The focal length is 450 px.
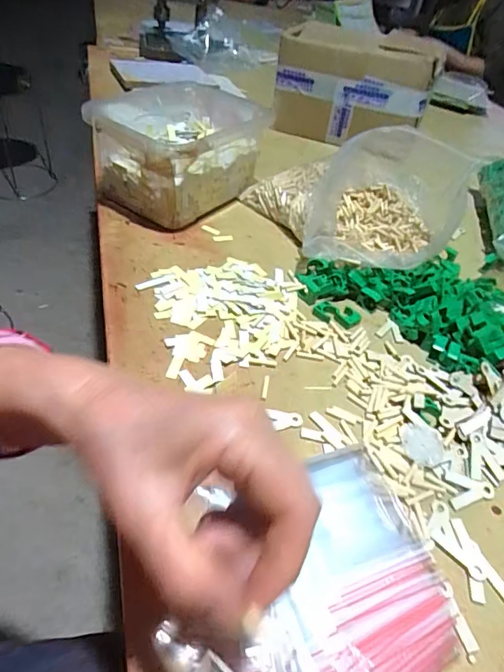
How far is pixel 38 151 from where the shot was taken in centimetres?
199.8

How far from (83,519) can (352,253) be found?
0.842 m

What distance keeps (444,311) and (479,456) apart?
0.548 feet

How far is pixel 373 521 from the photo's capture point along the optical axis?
13.83 inches

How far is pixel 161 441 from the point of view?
0.605 ft

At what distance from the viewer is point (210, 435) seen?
18.2 cm

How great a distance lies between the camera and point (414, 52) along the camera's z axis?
810 mm

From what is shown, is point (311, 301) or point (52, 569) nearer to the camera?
point (311, 301)

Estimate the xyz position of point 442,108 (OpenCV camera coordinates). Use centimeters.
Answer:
(51.7, -61.8, 122.5)

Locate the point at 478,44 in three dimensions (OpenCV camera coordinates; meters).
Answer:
(0.795, -1.024, 1.582)

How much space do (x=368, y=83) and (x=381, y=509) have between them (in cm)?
76.8

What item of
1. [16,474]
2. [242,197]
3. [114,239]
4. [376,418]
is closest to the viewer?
[376,418]

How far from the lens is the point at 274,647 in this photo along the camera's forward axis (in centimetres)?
28.2

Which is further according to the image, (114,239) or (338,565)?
(114,239)

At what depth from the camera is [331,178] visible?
0.557m

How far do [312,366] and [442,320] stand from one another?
159 millimetres

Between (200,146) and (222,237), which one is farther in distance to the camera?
(222,237)

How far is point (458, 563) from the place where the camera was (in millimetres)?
339

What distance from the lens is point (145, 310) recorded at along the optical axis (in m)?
0.497

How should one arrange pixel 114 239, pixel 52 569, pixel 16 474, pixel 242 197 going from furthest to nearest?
1. pixel 16 474
2. pixel 52 569
3. pixel 242 197
4. pixel 114 239

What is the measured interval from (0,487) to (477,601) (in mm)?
1069

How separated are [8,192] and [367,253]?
1.768 meters

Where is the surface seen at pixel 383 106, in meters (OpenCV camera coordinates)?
(0.254, -0.440, 0.866)
